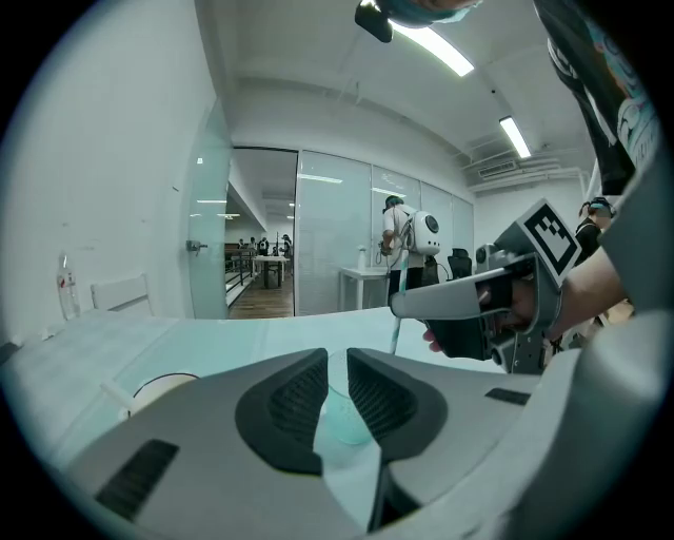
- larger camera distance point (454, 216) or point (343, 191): point (454, 216)
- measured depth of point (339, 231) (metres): 2.1
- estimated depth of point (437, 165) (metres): 2.7
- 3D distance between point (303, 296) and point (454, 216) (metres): 3.5
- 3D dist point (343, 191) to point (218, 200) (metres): 1.5
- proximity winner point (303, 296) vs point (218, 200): point (218, 200)
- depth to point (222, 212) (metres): 1.5
